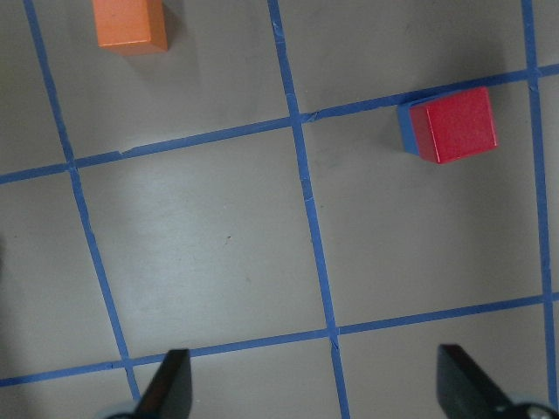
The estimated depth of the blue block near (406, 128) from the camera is three hundred ninety millimetres.
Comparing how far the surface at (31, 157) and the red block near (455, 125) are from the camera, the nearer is the red block near (455, 125).
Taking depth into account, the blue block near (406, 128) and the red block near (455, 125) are seventy-three millimetres apart.
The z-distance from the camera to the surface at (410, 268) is four hundred forty-three millimetres.
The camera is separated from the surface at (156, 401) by one hundred twelve millimetres.
